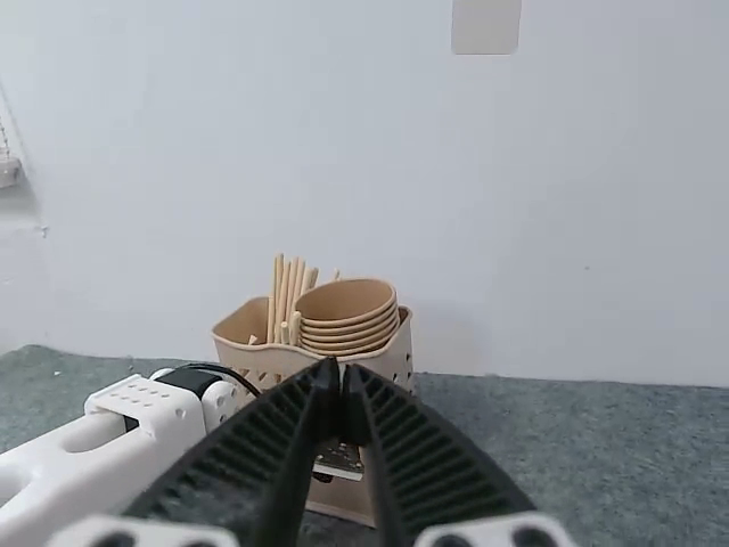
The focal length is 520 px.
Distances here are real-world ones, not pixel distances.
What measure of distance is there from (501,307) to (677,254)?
6.53 inches

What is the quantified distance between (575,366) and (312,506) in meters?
0.30

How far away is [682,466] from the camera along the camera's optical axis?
0.40 meters

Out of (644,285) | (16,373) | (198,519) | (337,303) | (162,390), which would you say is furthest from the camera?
(16,373)

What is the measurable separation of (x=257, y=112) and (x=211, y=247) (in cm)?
17.3

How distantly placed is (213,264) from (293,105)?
21.7 centimetres

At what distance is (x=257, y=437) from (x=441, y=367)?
1.637 ft

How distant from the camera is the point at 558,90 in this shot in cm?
45.8

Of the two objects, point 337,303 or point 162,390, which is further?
point 337,303

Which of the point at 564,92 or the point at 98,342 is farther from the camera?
the point at 98,342

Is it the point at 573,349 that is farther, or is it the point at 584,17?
the point at 573,349

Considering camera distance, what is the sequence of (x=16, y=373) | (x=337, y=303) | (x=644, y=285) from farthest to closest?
(x=16, y=373), (x=644, y=285), (x=337, y=303)

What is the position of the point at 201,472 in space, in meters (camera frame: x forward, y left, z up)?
(0.088, 0.027, -0.034)

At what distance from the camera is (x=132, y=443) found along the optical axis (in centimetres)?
25.3

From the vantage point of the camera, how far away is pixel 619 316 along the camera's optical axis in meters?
0.51

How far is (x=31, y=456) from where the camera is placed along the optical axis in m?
0.24

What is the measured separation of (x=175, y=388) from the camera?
295 millimetres

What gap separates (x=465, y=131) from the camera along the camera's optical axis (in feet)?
1.61

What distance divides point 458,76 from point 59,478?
42.9 centimetres

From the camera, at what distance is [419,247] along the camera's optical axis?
547 millimetres

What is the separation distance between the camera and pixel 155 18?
518 mm

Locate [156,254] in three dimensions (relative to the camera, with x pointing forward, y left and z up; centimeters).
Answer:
(63.3, 24.7, 1.9)

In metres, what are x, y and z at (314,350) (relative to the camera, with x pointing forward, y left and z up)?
(0.357, 0.031, -0.056)
